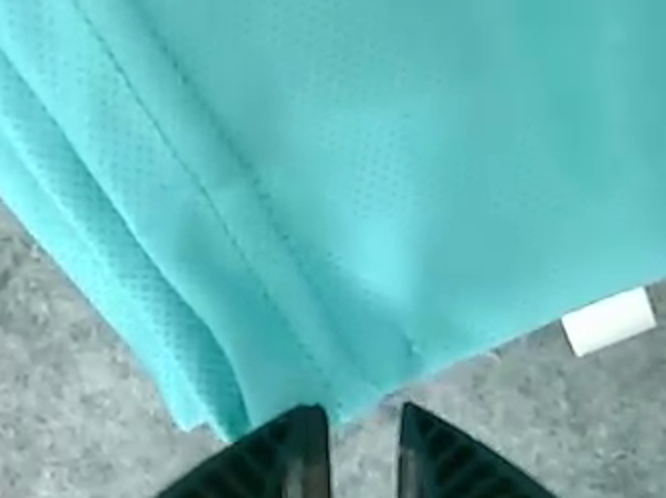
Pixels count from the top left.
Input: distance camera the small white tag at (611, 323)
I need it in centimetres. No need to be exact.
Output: 15 centimetres from the camera.
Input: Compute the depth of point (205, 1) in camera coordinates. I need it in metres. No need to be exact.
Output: About 0.12 metres.
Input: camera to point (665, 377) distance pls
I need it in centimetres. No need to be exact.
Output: I'd say 15 centimetres.
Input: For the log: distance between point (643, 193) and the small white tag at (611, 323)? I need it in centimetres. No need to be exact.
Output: Looks like 2 centimetres.
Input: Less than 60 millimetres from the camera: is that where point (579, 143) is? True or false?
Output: False
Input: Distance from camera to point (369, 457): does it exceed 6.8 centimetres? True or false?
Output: True
